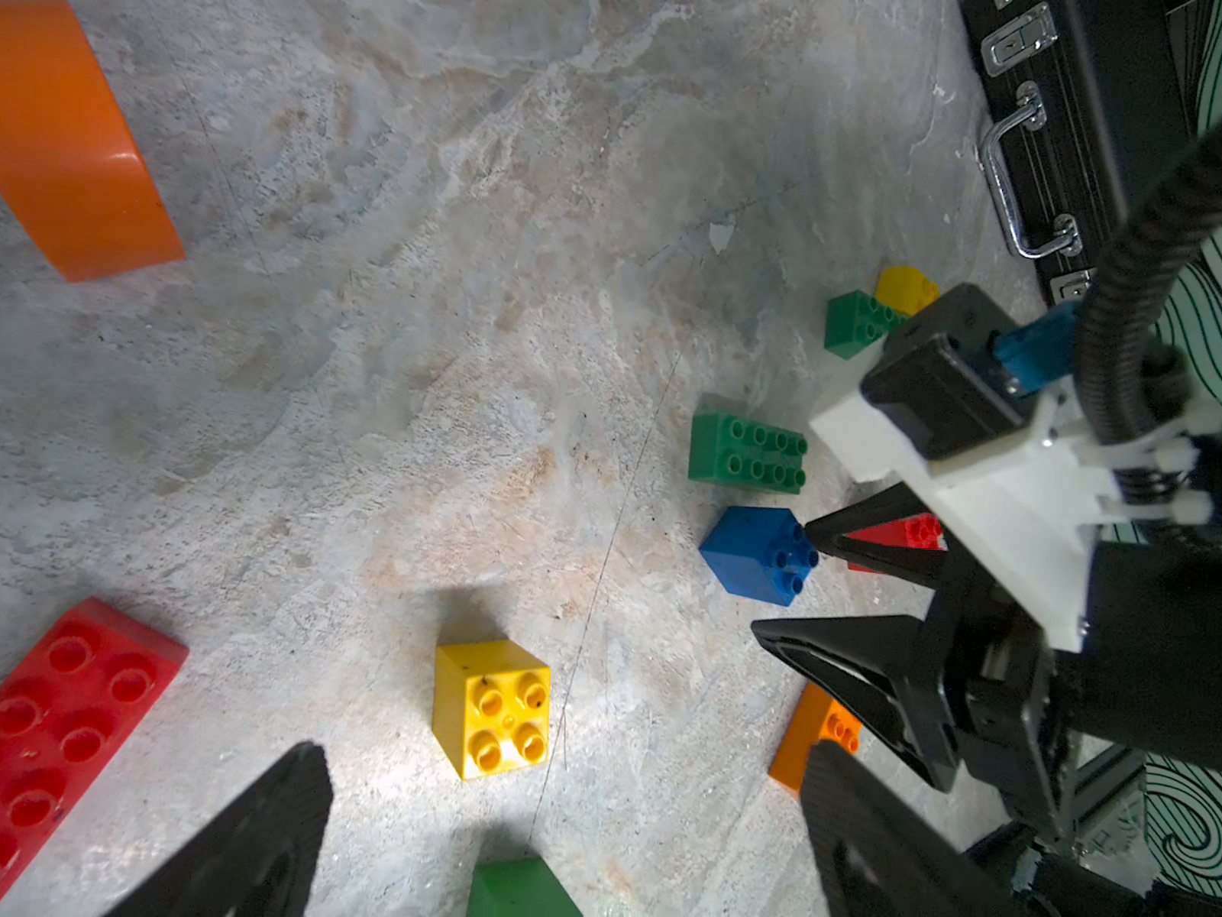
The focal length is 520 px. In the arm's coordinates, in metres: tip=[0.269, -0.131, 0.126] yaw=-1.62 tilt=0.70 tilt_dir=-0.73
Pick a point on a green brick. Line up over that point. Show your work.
Green brick: pixel (744, 453)
Spot straight below the gripper: (420, 623)
Gap right in the image ≈ 0.157 m
Gap up in the image ≈ 0.066 m
Image right, in the arm's axes = (cos(yaw), sin(yaw)) = (cos(-1.62), sin(-1.62)) = (-0.049, -0.999)
Image up, in the arm's axes = (-sin(yaw), cos(yaw)) = (0.999, -0.049)
Move = gap right × image right + gap up × image up = 0.157 × (-0.049, -0.999) + 0.066 × (0.999, -0.049) = (0.058, -0.160) m
Goal = tip + move = (0.269, -0.131) + (0.058, -0.160) = (0.327, -0.291) m
Length of the move = √(0.058² + (-0.160)²) = 0.170 m
Lined up before moving (within 0.02 m)? 0.170 ≥ 0.02, so no
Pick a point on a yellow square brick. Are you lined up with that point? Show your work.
Yellow square brick: pixel (489, 711)
Spot straight below the gripper: (420, 623)
Gap right in the image ≈ 0.013 m
Gap up in the image ≈ -0.020 m
Image right, in the arm's axes = (cos(yaw), sin(yaw)) = (cos(-1.62), sin(-1.62)) = (-0.049, -0.999)
Image up, in the arm's axes = (-sin(yaw), cos(yaw)) = (0.999, -0.049)
Move = gap right × image right + gap up × image up = 0.013 × (-0.049, -0.999) + (-0.020) × (0.999, -0.049) = (-0.021, -0.012) m
Goal = tip + move = (0.269, -0.131) + (-0.021, -0.012) = (0.248, -0.143) m
Length of the move = √((-0.021)² + (-0.012)²) = 0.024 m
Lined up (within 0.02 m)? 0.024 ≥ 0.02, so no
